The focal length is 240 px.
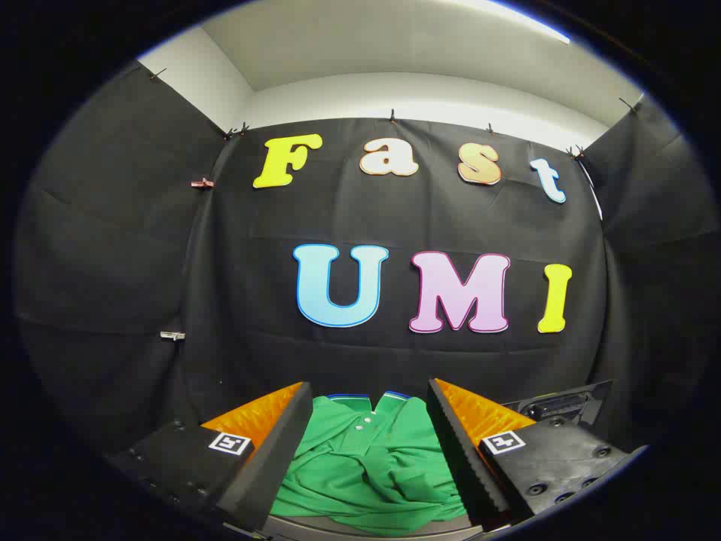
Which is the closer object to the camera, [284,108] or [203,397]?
[203,397]

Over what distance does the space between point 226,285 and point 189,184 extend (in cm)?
52.2

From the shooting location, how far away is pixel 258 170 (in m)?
0.88

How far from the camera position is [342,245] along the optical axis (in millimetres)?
833

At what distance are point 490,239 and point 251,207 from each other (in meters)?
0.92

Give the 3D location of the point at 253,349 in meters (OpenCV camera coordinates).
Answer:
(-0.408, 0.340, 0.807)

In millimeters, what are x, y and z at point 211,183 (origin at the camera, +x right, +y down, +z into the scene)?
(-665, -441, 854)

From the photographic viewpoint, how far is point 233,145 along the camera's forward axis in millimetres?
905

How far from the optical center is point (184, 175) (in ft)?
2.33

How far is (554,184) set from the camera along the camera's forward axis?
2.570 ft

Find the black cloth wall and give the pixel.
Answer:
(111, 263)

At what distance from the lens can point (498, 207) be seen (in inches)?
31.62

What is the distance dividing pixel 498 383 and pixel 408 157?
107.6 centimetres

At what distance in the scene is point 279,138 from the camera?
0.89 m

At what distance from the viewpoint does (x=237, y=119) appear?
929 millimetres

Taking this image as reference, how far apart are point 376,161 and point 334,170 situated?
0.552 ft

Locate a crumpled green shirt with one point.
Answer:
(367, 474)
